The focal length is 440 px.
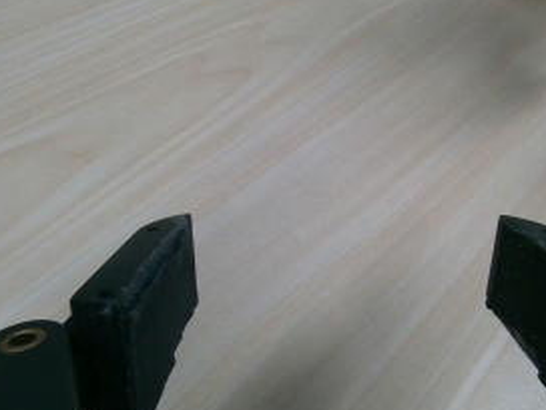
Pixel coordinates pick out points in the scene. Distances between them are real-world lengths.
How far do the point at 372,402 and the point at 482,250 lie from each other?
7.5 cm

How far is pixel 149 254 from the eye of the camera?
8.3cm

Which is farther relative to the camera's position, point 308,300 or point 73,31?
point 73,31

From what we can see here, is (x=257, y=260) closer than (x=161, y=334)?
No

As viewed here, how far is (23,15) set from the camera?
0.219m

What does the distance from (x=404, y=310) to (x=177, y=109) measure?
126mm

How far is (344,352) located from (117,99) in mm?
141

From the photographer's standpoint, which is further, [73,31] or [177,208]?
[73,31]

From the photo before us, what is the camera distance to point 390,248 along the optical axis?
0.164 m

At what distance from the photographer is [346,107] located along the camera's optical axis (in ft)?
0.660

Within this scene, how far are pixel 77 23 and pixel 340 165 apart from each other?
0.146 metres

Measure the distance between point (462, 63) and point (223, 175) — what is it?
14.2 cm

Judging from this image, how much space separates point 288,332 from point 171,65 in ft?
0.443

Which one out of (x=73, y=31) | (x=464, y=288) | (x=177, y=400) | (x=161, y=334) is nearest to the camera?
(x=161, y=334)

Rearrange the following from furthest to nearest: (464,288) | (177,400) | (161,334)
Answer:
1. (464,288)
2. (177,400)
3. (161,334)

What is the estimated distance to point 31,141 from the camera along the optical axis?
18.0 cm

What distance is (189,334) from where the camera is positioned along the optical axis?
14.3 centimetres

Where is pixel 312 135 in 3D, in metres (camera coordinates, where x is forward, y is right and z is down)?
(0.191, 0.017, -0.030)

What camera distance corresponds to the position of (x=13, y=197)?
167 millimetres

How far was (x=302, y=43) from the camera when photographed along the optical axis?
0.222 metres

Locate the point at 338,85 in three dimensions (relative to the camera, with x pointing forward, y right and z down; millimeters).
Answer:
(209, 32, -57)

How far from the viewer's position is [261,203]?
17.1cm

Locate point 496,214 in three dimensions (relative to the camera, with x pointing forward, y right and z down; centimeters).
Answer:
(17.5, 9.3, 0.4)
